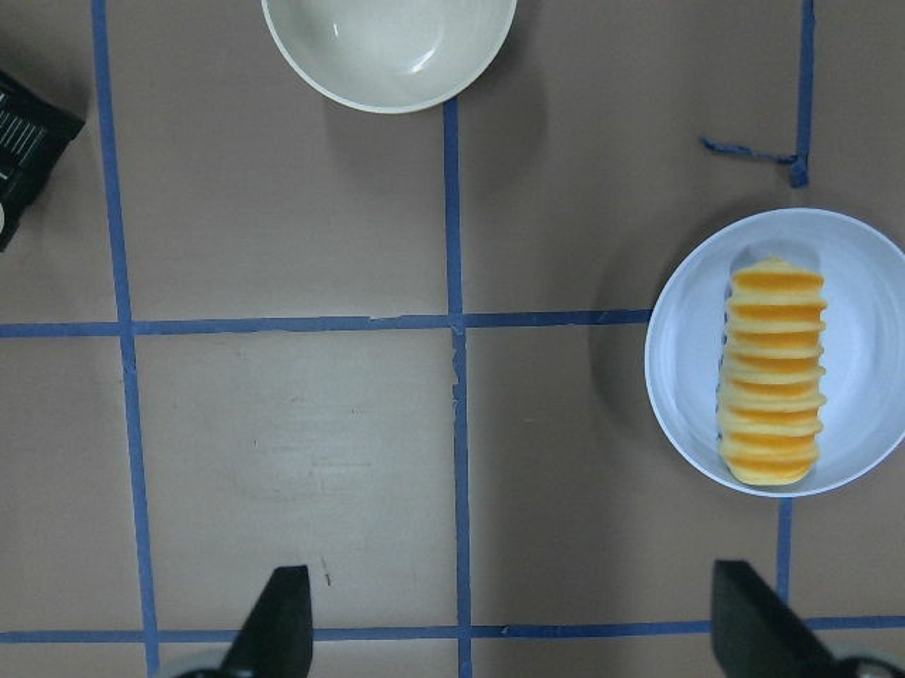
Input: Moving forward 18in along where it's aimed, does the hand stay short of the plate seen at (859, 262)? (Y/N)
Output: N.
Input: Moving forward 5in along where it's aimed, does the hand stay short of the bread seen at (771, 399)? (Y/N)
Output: Y.
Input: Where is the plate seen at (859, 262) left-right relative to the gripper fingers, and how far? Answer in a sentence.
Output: Centering the tool tip on the plate seen at (859, 262) calls for a sideways translation of 26.5cm to the right.
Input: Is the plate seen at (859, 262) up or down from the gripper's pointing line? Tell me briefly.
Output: Move the gripper up.
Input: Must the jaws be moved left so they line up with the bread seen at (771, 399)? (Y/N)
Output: N.
